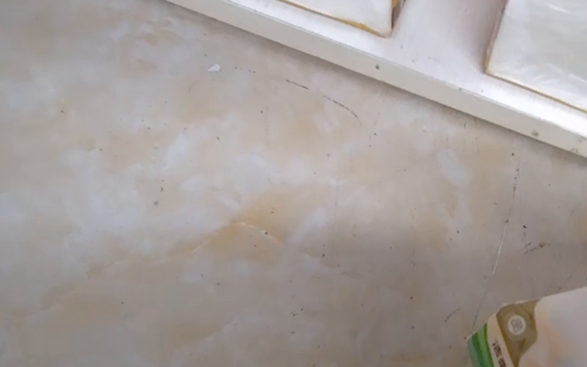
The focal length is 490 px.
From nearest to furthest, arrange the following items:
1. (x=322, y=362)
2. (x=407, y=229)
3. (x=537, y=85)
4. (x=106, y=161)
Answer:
1. (x=537, y=85)
2. (x=322, y=362)
3. (x=407, y=229)
4. (x=106, y=161)

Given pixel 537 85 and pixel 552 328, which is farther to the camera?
pixel 537 85

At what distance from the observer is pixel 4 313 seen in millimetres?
274

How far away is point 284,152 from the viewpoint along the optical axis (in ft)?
0.972

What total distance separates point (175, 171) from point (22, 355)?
10.3 centimetres

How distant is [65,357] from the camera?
0.262 metres

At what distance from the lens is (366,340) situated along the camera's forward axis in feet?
0.806

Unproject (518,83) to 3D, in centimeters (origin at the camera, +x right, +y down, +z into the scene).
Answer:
(10.6, -4.6, 21.9)

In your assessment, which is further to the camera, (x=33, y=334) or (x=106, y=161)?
(x=106, y=161)

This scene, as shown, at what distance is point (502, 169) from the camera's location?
276 millimetres

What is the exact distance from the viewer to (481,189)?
272 millimetres

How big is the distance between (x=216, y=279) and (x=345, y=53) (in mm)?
123

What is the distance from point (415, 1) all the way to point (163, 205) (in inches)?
6.40

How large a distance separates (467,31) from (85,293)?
219mm

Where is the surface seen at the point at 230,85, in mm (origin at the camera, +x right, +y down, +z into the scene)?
(-31, -52, 318)

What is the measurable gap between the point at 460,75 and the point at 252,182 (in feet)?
0.412

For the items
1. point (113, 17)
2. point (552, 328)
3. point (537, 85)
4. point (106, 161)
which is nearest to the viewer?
point (552, 328)

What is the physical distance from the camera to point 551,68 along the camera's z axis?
20.1cm

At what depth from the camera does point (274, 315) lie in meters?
0.257

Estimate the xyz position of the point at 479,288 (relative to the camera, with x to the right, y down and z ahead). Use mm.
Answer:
(99, 53, 248)

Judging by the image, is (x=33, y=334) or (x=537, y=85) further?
(x=33, y=334)

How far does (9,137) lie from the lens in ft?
1.033

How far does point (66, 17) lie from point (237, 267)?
17.7cm
